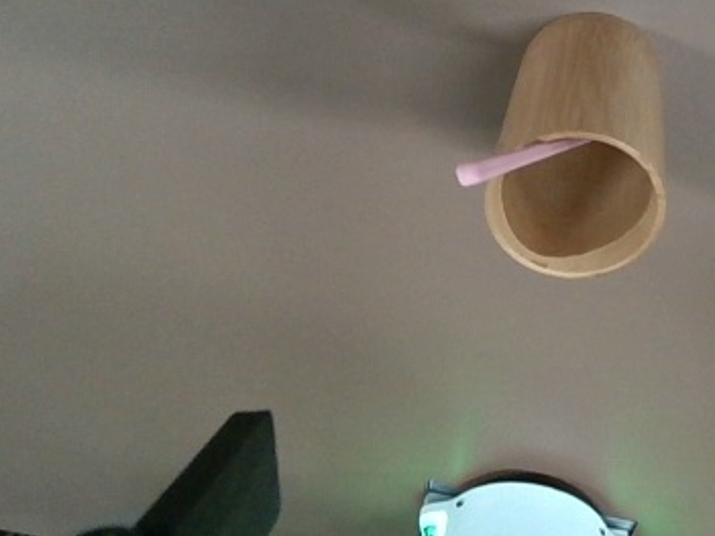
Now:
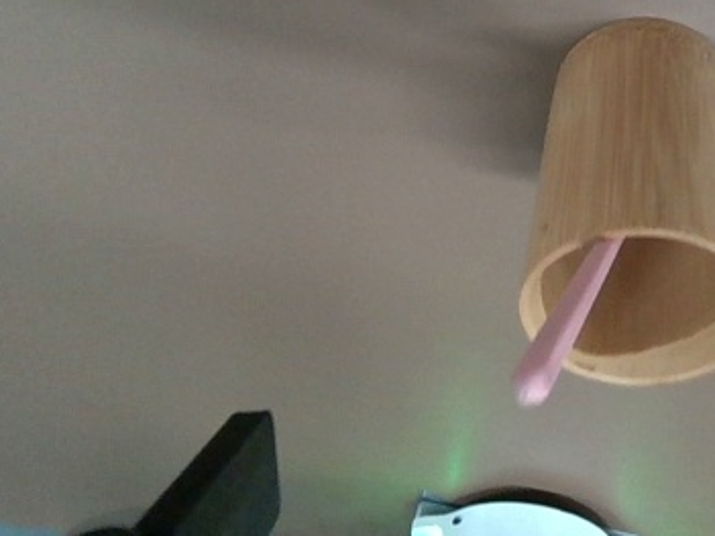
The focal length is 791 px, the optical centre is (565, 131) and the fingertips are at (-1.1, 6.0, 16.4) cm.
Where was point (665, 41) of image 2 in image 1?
[599, 25]
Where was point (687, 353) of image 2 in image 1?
[617, 250]
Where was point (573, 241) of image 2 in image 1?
[519, 146]
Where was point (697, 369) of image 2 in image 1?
[623, 260]
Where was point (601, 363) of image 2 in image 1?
[552, 262]
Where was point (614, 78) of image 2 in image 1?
[557, 50]
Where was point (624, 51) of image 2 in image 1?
[567, 33]
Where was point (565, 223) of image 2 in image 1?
[514, 139]
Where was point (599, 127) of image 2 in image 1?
[544, 79]
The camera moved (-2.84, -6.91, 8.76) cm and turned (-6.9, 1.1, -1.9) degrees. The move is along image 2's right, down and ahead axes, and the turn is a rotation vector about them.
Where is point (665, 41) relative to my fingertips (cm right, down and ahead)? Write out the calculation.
In image 1: (599, 25)
Lens distortion: small
Corrected for the turn = (599, 25) rotated by (6.9, -1.1, 1.9) degrees = (590, -73)
Disparity in y = -73 - 41 = -114 px
Pixels from centre = -73 - 131 = -204 px
Depth = (focal length * move down - pixels from centre * move ahead) / disparity = (791 * (-6.91) - (-204) * 8.76) / (-114) = (-5465.81 - (-1787.04)) / (-114) = -3678.77 / (-114) = 32.3 cm
Right of the camera = (x - centre x) * depth / focal length = (665 - 565) * 32.3 / 791 = 4.1 cm
Down from the camera = (y - centre y) * depth / focal length = (41 - 131) * 32.3 / 791 = -3.7 cm
From the fingertips = (right, down, depth) - fingertips = (4.1, -3.7, 32.3) - (-1.1, 6.0, 16.4) = (5.2, -9.7, 15.9) cm
Between the fingers? no
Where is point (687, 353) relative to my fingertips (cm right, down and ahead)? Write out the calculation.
In image 1: (617, 250)
Lens distortion: small
Corrected for the turn = (617, 250) rotated by (6.9, -1.1, 1.9) degrees = (599, 155)
Disparity in y = 155 - 353 = -198 px
Pixels from centre = 155 - 131 = 24 px
Depth = (focal length * move down - pixels from centre * move ahead) / disparity = (791 * (-6.91) - 24 * 8.76) / (-198) = (-5465.81 - 210.24) / (-198) = -5676.05 / (-198) = 28.7 cm
Right of the camera = (x - centre x) * depth / focal length = (687 - 565) * 28.7 / 791 = 4.4 cm
Down from the camera = (y - centre y) * depth / focal length = (353 - 131) * 28.7 / 791 = 8.1 cm
From the fingertips = (right, down, depth) - fingertips = (4.4, 8.1, 28.7) - (-1.1, 6.0, 16.4) = (5.5, 2.1, 12.3) cm
Between the fingers? no
